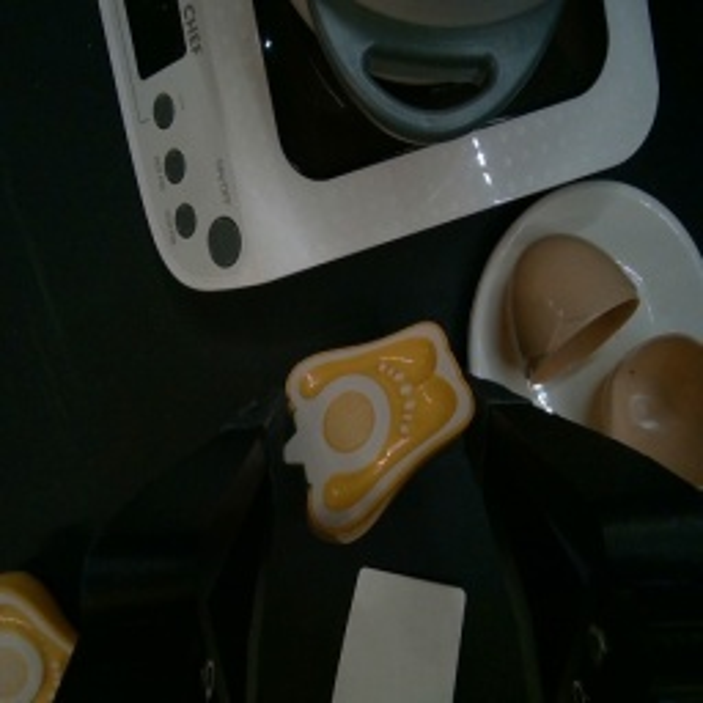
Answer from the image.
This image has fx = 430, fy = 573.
Q: Depth reading at the spot at pixel <199, 427> in millimetres?
A: 173mm
Q: Depth reading at the spot at pixel <314, 679> in millimetres?
A: 182mm
Q: Depth reading at the spot at pixel <15, 553> in millimetres?
A: 169mm
Q: Depth reading at the spot at pixel <512, 179> in millimetres?
A: 156mm
Q: Depth reading at the spot at pixel <102, 89> in millimetres?
A: 168mm
Q: Depth reading at the spot at pixel <685, 185> in millimetres?
A: 182mm
Q: Measure the spot at pixel <314, 679> to the spot at pixel <685, 185>, straight line. Use millimetres.
A: 224mm
